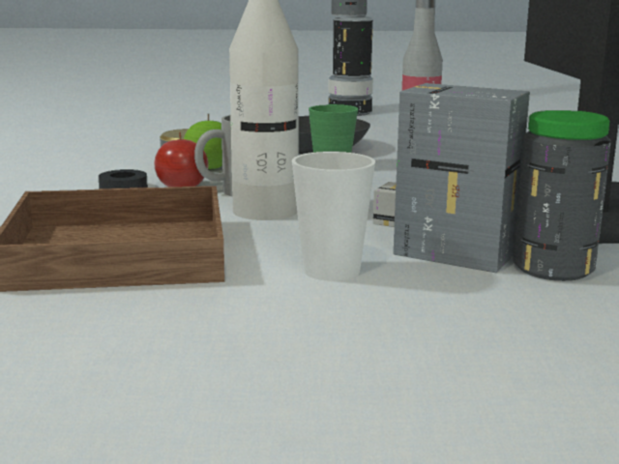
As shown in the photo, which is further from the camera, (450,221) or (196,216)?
(196,216)

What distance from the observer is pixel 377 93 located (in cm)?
187.3

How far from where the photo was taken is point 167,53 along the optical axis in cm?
263.5

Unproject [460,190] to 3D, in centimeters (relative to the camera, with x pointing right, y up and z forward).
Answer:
(14.1, 3.8, 78.6)

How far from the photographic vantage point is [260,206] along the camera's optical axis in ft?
3.090

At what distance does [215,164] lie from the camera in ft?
3.798

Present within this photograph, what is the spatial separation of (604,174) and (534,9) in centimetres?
49.2

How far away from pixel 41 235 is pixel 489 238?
1.505 feet

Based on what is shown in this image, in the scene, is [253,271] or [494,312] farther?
[253,271]

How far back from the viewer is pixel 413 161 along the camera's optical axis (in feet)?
2.628

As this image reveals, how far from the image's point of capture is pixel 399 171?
81.1cm

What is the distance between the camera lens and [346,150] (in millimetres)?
1162

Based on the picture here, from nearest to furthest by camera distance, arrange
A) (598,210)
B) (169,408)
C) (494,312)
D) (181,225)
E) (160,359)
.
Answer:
(169,408), (160,359), (494,312), (598,210), (181,225)

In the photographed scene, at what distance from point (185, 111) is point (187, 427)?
1.167 metres

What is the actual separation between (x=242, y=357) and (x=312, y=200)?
0.180 meters

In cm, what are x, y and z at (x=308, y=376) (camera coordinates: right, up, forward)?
(-0.1, -10.2, 59.1)

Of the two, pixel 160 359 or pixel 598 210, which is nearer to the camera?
pixel 160 359

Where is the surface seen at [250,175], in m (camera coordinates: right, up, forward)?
(-0.065, 0.063, 0.933)

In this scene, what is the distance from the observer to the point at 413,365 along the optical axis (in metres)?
0.608

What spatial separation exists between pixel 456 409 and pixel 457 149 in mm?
300

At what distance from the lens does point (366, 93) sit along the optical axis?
62.34 inches

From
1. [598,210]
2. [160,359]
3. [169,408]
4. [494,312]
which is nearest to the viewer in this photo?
[169,408]

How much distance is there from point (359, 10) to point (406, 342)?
40.13 inches
